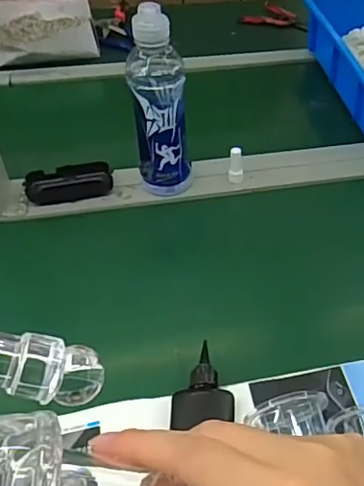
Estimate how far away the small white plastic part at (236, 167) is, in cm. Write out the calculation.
Edges: (235, 146), (235, 183)
Real span ≈ 5.0 cm
Apparent span = 183 − 146 = 37 px
Focal length ≈ 540 px
Depth = focal length × real span / apparent span = 540 × 5.0 / 37 = 73.0 cm
